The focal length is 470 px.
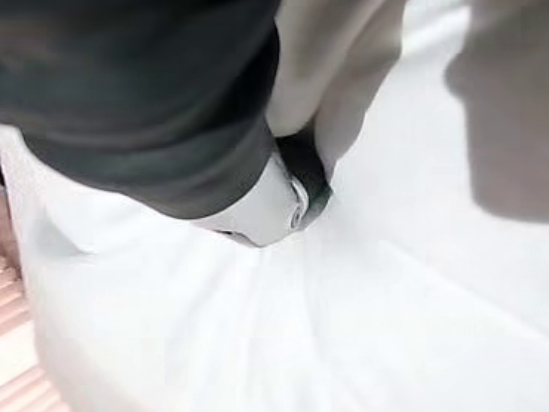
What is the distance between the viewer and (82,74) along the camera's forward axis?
0.257 ft

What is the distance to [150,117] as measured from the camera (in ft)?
0.283

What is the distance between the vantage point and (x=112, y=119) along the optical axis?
8.6 centimetres

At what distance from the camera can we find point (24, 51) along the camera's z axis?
74mm

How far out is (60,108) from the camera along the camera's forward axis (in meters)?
0.085

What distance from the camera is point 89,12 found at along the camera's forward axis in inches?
2.71

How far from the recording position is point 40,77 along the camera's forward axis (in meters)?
0.080
